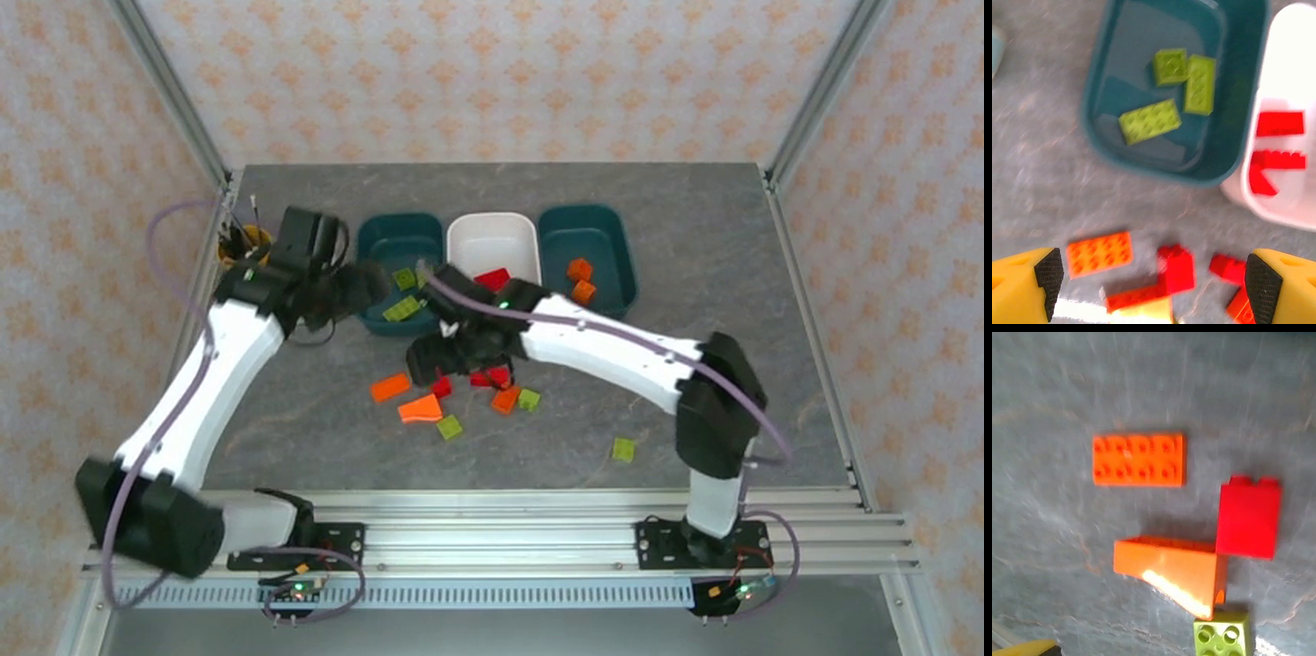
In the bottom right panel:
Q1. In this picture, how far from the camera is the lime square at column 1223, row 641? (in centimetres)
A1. It's 20.5 cm away.

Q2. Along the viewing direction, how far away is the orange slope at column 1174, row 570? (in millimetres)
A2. Roughly 196 mm.

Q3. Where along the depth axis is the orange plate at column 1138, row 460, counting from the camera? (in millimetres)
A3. About 218 mm.

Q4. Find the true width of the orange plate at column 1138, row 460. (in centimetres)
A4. I'd put it at 3.3 cm.

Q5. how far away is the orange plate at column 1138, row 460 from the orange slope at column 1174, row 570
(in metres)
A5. It's about 0.075 m.

